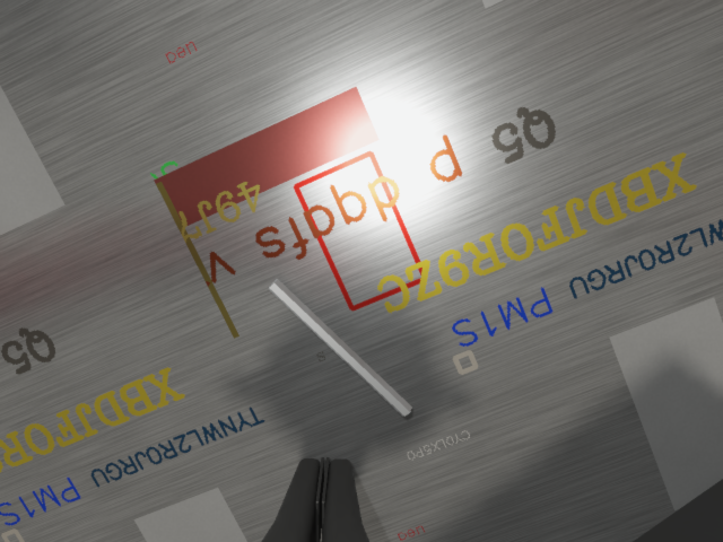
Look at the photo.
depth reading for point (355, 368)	18cm
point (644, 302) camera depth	17cm
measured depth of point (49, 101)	17cm
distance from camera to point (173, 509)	19cm
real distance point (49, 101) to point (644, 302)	17cm
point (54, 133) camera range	17cm
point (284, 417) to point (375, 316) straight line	4cm
